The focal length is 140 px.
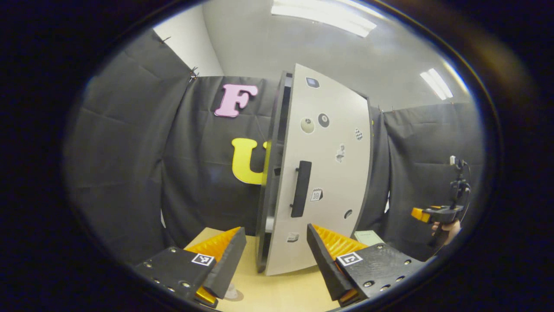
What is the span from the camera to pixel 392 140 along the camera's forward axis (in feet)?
3.47

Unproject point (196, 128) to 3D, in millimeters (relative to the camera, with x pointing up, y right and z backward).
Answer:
(237, -562, -837)

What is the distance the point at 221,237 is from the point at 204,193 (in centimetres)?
82.6

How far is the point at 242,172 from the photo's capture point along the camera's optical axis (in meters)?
0.84

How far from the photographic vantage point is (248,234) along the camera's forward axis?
2.714ft

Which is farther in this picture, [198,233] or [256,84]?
[256,84]

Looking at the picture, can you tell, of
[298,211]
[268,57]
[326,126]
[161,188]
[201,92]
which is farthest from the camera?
[268,57]

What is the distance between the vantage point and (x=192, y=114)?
840mm

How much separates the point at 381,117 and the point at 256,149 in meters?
1.33

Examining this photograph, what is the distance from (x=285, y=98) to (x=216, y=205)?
32.61 inches

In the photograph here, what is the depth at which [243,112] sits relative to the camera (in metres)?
0.91

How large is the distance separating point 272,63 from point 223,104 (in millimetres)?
1822

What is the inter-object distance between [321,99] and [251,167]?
0.62 m

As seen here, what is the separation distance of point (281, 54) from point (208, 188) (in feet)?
7.97

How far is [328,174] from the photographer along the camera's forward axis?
41.0 centimetres

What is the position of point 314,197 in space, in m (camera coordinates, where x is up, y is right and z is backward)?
(-0.132, 0.113, -0.389)

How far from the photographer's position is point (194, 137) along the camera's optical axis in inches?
32.59

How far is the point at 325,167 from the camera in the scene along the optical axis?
0.41 meters

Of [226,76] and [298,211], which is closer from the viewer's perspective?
[298,211]

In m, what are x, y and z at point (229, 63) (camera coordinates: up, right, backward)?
(2.087, -0.907, -1.952)

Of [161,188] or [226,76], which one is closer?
[161,188]

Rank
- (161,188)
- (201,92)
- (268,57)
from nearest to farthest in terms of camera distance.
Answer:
(161,188)
(201,92)
(268,57)

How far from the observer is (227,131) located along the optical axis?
874mm
